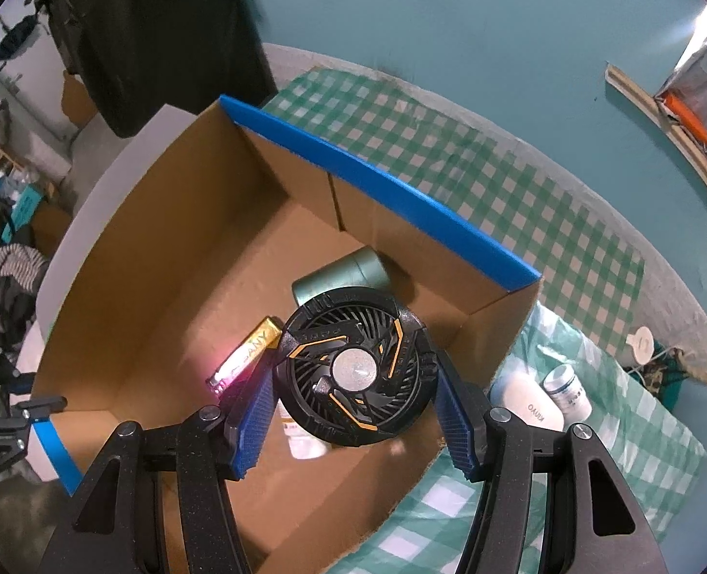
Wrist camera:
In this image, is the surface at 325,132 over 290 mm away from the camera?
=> Yes
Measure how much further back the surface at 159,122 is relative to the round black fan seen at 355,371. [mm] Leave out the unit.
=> 208
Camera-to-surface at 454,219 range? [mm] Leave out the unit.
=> 123
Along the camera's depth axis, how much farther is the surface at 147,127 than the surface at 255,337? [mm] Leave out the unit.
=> 95
